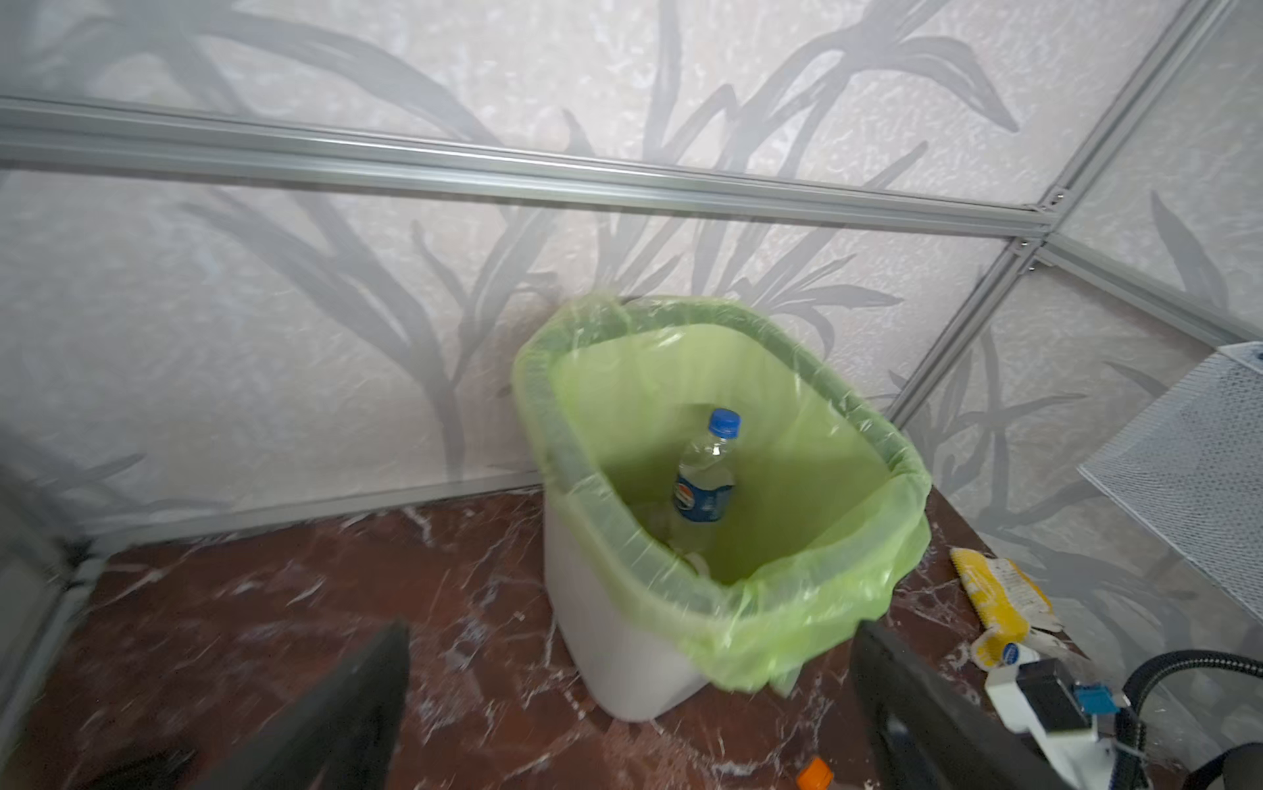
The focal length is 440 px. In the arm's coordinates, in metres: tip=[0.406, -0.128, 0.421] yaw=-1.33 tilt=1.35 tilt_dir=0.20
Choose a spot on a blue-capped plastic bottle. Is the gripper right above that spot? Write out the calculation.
Blue-capped plastic bottle: pixel (708, 478)
Where the gripper would land: below the picture
Offset right in the picture ~ 0.120 m
Offset up in the picture ~ 0.244 m
Picture right, in the arm's axes = (cos(yaw), sin(yaw)) = (cos(-1.33), sin(-1.33)) = (0.238, -0.971)
Picture up, in the arm's axes = (-sin(yaw), cos(yaw)) = (0.971, 0.238)
Move = offset right * picture right + offset up * picture up = 0.120 * (0.238, -0.971) + 0.244 * (0.971, 0.238) = (0.265, -0.058) m
Goal = tip + move = (0.406, -0.128) + (0.265, -0.058) = (0.671, -0.186) m
Length of the move = sqrt(0.265**2 + (-0.058)**2) = 0.271 m
Lined up (within 0.02 m)? 0.271 >= 0.02, so no
